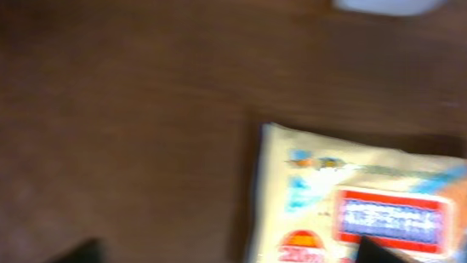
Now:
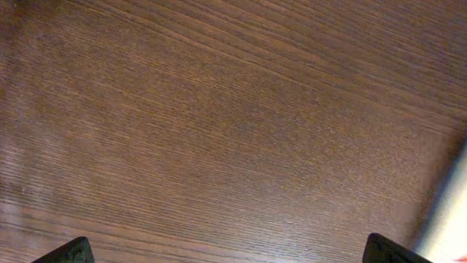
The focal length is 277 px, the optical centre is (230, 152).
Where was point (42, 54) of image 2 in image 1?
out of view
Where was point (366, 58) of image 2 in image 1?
[252, 85]
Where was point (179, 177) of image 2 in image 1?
[112, 215]
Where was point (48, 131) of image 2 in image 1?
out of view
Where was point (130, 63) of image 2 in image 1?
[53, 127]
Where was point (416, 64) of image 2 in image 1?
[296, 81]
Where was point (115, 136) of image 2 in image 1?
[49, 190]
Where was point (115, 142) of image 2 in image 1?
[50, 195]
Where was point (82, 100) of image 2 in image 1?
[15, 165]
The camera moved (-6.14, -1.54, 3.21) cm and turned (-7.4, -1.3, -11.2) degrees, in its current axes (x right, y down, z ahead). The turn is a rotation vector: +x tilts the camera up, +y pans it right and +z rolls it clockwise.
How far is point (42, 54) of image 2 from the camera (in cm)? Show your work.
Match in image 1: out of view, so can't triangulate
Depth ≈ 18.1 cm
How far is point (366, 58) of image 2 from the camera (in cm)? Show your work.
Match in image 1: (252, 85)
Lens distortion: small
Corrected for the turn = (252, 85) rotated by (7.4, 1.3, 11.2) degrees = (276, 52)
Parallax in x = 276 - 366 = -90 px
Pixels from centre = 276 - 230 = 46 px
Depth = (focal length × move right - pixels from centre × move ahead) / parallax = (277 × (-6.14) - 46 × 3.21) / (-90) = (-1700.78 - 147.66) / (-90) = -1848.44 / (-90) = 20.5 cm
